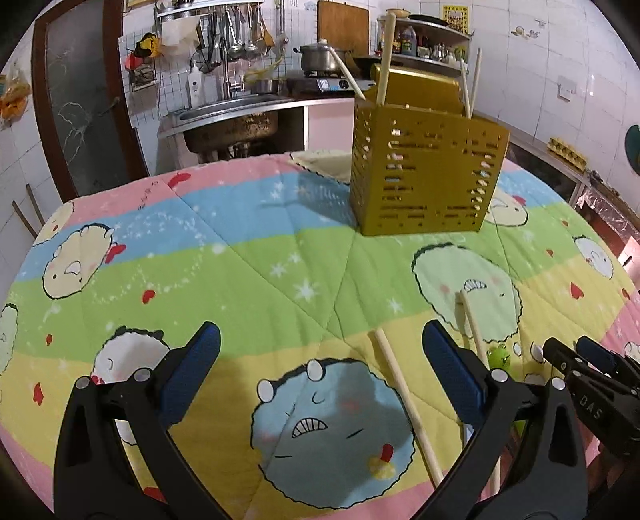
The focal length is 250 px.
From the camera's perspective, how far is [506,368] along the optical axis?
124mm

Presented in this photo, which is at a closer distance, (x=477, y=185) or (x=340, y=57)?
(x=477, y=185)

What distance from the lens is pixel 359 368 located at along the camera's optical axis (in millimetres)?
144

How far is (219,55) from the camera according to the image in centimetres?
75.6

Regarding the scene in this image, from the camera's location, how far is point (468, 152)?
0.186 meters

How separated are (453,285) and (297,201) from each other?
18.5 cm

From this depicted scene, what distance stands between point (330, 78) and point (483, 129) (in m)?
1.100

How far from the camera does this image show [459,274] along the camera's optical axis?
0.198 m

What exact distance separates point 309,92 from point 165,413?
4.284 feet

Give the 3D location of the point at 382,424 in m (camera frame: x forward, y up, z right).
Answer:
(0.115, -0.098, 0.036)

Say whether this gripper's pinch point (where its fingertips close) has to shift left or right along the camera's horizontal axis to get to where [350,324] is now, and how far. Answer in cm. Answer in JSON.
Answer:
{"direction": "right", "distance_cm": 2.2}

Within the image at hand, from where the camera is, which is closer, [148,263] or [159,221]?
[148,263]

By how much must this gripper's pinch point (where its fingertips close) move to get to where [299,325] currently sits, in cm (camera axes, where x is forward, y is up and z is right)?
(3.8, -1.5, -1.4)

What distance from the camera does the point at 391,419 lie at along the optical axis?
117 millimetres

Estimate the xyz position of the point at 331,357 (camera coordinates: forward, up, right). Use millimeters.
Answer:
(150, -66, 7)

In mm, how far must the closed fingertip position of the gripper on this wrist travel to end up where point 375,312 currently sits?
60

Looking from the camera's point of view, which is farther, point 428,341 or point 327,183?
point 327,183

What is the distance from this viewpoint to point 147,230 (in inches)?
9.49

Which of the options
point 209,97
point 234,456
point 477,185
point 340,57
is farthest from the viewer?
point 209,97

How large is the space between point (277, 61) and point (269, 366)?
62.48 inches

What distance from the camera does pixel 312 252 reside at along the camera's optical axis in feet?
0.720

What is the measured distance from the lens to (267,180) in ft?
1.011

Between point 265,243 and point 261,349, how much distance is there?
0.105 meters

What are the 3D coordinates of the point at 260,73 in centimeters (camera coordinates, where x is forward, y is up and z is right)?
(112.0, 105.5, -34.6)

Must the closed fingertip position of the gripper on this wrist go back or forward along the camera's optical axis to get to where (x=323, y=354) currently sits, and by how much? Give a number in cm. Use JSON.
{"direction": "forward", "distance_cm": 2.1}

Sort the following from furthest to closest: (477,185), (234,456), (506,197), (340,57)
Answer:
(340,57) → (506,197) → (477,185) → (234,456)

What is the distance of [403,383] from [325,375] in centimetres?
4.9
